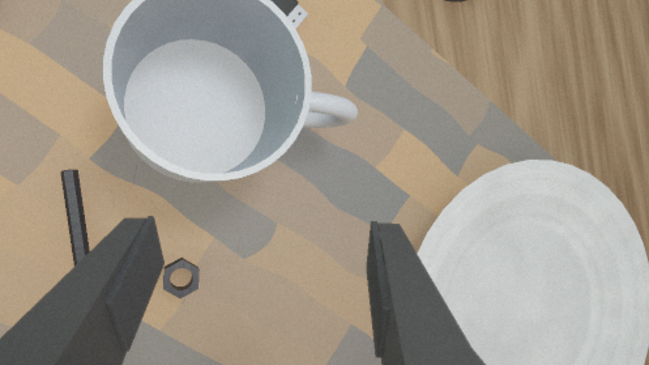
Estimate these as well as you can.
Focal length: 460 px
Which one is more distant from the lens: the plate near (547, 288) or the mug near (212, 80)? The plate.
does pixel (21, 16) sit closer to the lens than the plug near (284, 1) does Yes.
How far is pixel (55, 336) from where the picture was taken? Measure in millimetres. 85 mm.
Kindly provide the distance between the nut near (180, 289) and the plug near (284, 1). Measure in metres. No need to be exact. 0.18 m.
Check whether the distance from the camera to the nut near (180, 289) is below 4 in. No.
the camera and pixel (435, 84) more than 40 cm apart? No.
